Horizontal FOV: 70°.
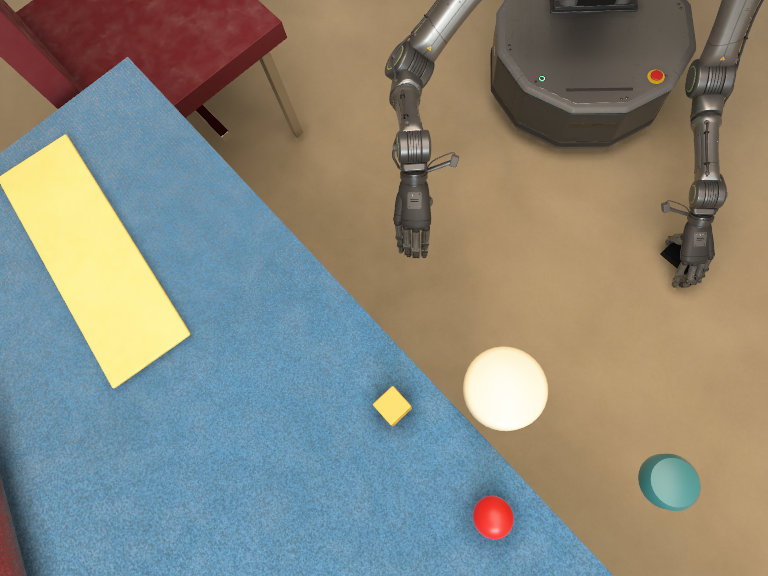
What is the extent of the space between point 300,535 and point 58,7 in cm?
153.8

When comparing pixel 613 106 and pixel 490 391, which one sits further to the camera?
pixel 613 106

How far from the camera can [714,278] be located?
5.408 ft

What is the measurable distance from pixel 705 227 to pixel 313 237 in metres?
1.160

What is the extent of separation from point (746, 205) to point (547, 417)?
92.1cm

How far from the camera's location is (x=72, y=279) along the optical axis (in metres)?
1.008

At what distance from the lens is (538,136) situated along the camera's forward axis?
1762 millimetres

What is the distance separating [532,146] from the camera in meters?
1.832

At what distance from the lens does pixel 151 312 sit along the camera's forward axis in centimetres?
97.5

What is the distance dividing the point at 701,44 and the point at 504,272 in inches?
42.57

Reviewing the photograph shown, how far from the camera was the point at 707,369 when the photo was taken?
1.574 m

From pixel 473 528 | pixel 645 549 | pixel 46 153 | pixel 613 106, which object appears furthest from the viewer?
pixel 613 106

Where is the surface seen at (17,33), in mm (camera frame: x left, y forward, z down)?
(680, 1016, -473)

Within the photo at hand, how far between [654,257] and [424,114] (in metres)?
0.887

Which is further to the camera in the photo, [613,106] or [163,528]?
[613,106]

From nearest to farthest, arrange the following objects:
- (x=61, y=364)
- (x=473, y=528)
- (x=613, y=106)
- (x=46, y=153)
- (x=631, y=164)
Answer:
(x=473, y=528) < (x=61, y=364) < (x=46, y=153) < (x=613, y=106) < (x=631, y=164)

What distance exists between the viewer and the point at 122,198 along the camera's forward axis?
1.058m

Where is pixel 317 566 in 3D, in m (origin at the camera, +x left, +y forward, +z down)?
(0.102, 0.837, 0.426)

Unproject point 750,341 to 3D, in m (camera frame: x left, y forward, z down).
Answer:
(-1.062, 1.586, 0.155)

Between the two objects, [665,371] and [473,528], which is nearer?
[473,528]

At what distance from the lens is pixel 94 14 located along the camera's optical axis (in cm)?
149.1

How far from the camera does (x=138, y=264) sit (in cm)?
100.5

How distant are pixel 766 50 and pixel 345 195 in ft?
4.956
